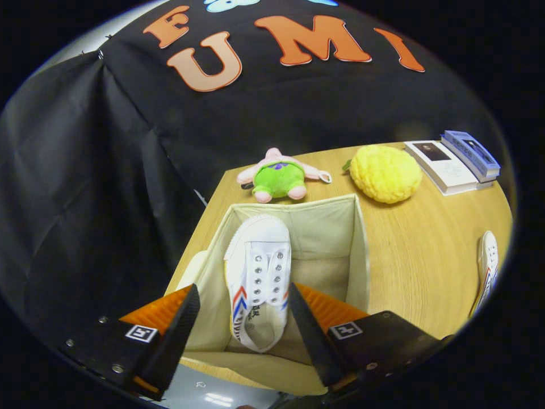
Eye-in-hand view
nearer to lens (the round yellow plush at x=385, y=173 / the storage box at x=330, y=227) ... storage box
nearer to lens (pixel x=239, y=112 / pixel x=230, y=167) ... pixel x=239, y=112
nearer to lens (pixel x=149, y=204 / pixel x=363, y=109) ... pixel x=363, y=109
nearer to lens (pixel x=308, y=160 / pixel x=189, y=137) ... pixel x=308, y=160
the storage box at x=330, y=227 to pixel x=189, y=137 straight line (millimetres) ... 770
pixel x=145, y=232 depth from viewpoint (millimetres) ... 702
